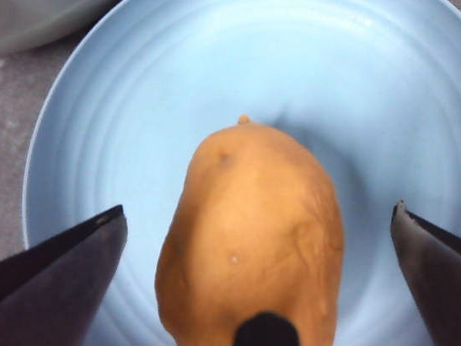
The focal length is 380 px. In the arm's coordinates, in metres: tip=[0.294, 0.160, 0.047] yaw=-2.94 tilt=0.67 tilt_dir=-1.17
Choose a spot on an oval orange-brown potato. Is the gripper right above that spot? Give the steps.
Oval orange-brown potato: pixel (254, 220)
Where the gripper would land: (260, 215)
Error right in the picture: about 0.001 m
Error up in the picture: about -0.003 m
Picture right, in the arm's axes = (cos(yaw), sin(yaw)) = (cos(-2.94), sin(-2.94)) = (-0.980, -0.200)
Picture up, in the arm's axes = (-sin(yaw), cos(yaw)) = (0.200, -0.980)
Move = error right * picture right + error up * picture up = 0.001 * (-0.980, -0.200) + (-0.003) * (0.200, -0.980) = (-0.002, 0.003) m
Goal = tip + move = (0.294, 0.160) + (-0.002, 0.003) = (0.292, 0.163) m
Length of the move = sqrt((-0.002)^2 + 0.003^2) = 0.004 m
Lined up (within 0.02 m)? 0.004 < 0.02, so yes
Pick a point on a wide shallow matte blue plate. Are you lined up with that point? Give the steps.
Wide shallow matte blue plate: pixel (262, 42)
Where the gripper would land: (260, 215)
Error right in the picture: about -0.004 m
Error up in the picture: about 0.086 m
Picture right, in the arm's axes = (cos(yaw), sin(yaw)) = (cos(-2.94), sin(-2.94)) = (-0.980, -0.200)
Picture up, in the arm's axes = (-sin(yaw), cos(yaw)) = (0.200, -0.980)
Move = error right * picture right + error up * picture up = -0.004 * (-0.980, -0.200) + 0.086 * (0.200, -0.980) = (0.021, -0.083) m
Goal = tip + move = (0.294, 0.160) + (0.021, -0.083) = (0.315, 0.077) m
Length of the move = sqrt(0.021^2 + (-0.083)^2) = 0.086 m
Lined up (within 0.02 m)? 0.086 >= 0.02, so no
